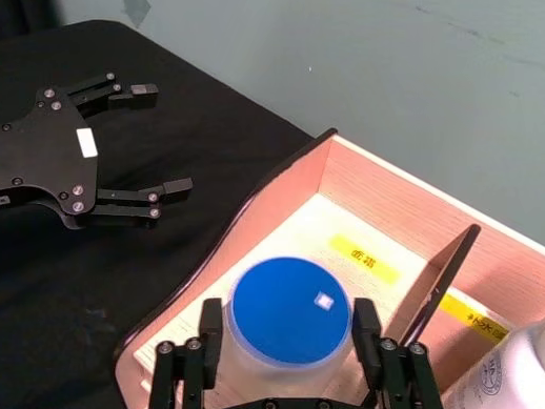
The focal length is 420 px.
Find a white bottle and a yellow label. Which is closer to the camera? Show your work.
White bottle: pixel (541, 383), depth ~ 14.4 cm
Yellow label: pixel (340, 243), depth ~ 28.3 cm
Compare the depths: 14.4 < 28.3
Answer: white bottle
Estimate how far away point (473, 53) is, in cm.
35.2
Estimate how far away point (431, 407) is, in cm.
12.2
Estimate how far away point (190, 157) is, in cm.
46.0
